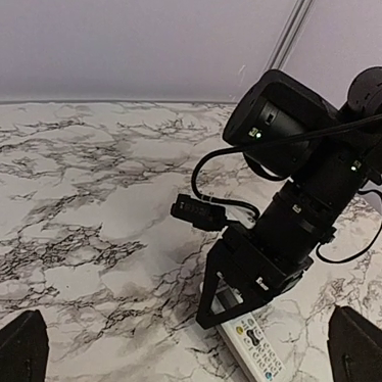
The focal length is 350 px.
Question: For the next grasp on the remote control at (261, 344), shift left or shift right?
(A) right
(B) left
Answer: A

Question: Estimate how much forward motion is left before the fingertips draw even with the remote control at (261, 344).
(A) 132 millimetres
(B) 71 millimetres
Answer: A

